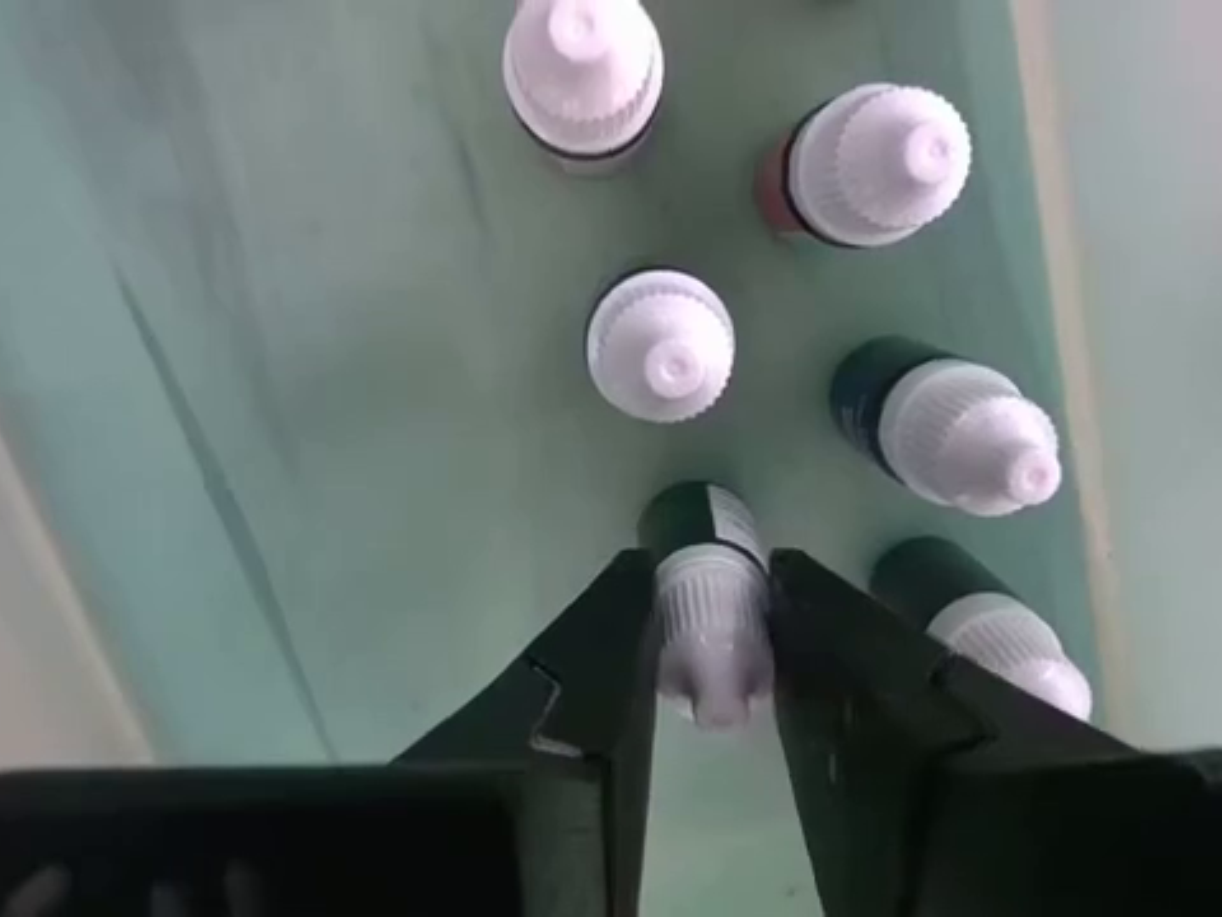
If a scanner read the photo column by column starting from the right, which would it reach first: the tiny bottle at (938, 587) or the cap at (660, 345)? the tiny bottle
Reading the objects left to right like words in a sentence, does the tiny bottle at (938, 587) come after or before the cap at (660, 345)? after
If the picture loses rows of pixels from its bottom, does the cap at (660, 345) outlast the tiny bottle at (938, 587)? yes
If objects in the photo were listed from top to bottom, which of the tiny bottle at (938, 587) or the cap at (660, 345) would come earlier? the cap
